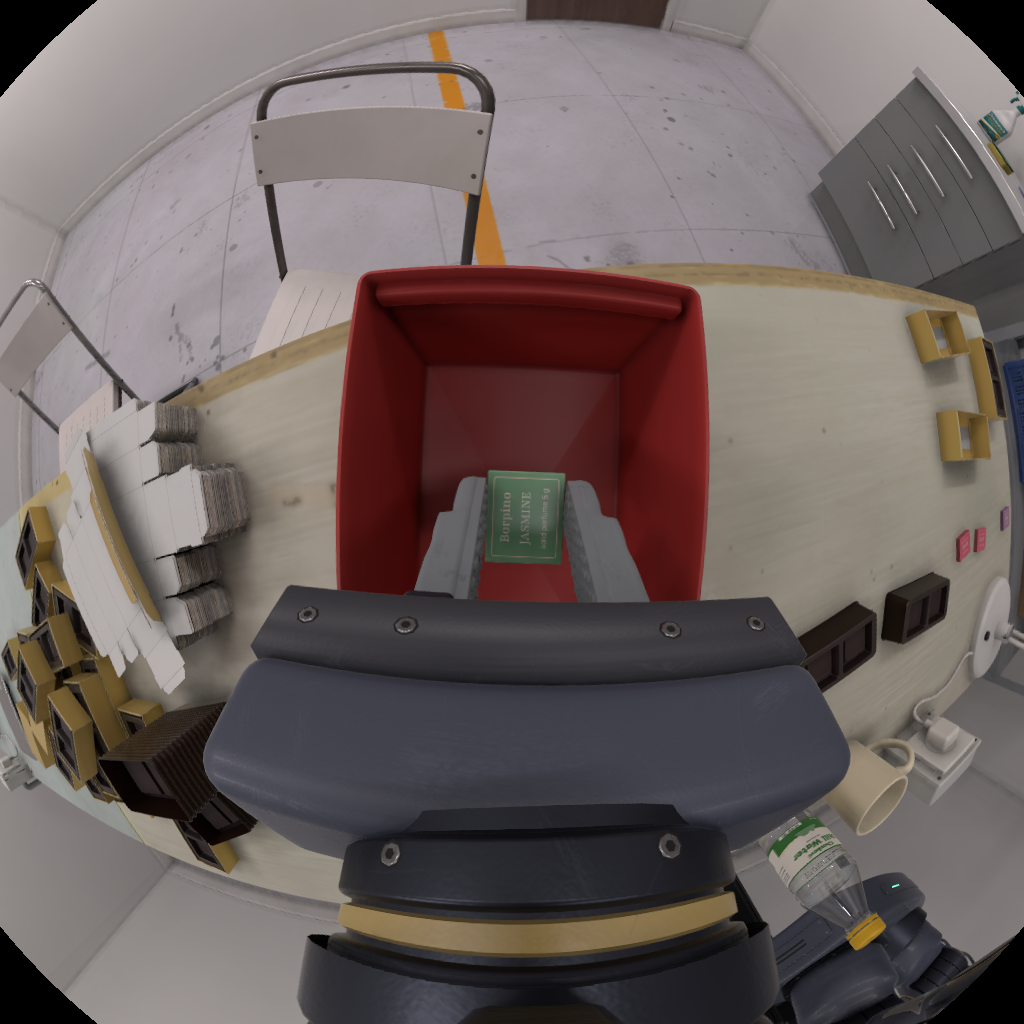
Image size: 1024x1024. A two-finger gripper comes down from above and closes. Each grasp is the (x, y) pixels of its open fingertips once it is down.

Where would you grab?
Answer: [[907, 307], [926, 369]]

